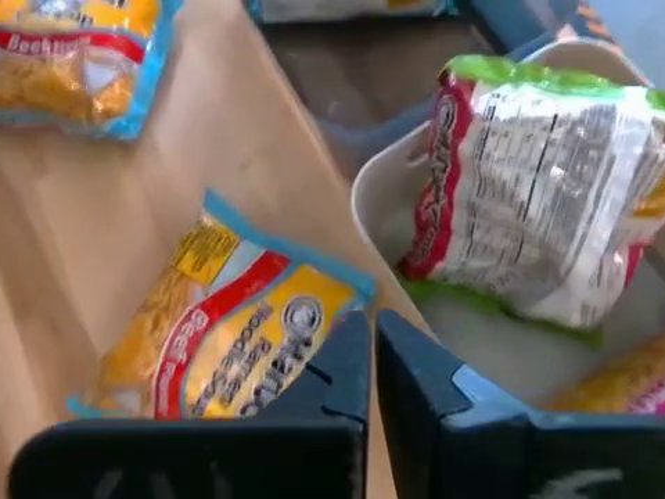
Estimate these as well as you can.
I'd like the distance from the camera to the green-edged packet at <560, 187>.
178 millimeters

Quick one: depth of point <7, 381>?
280 millimeters

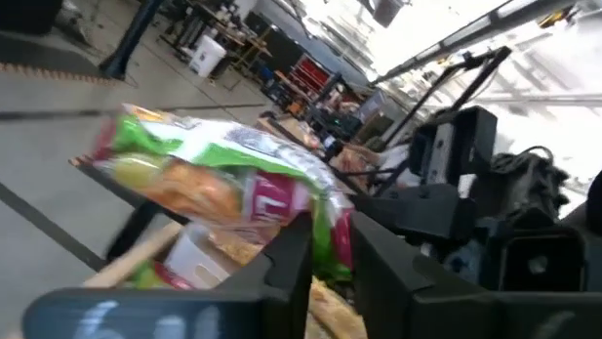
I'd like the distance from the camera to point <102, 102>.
2600 millimeters

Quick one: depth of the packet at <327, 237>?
106 millimeters

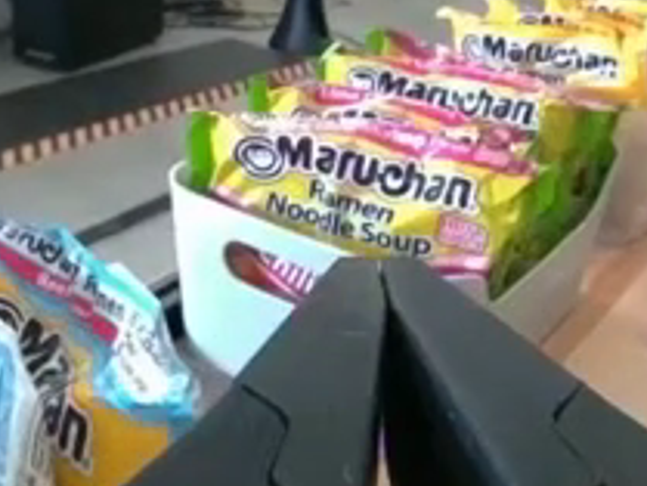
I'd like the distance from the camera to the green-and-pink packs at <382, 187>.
375 millimeters

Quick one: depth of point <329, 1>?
4288 millimeters

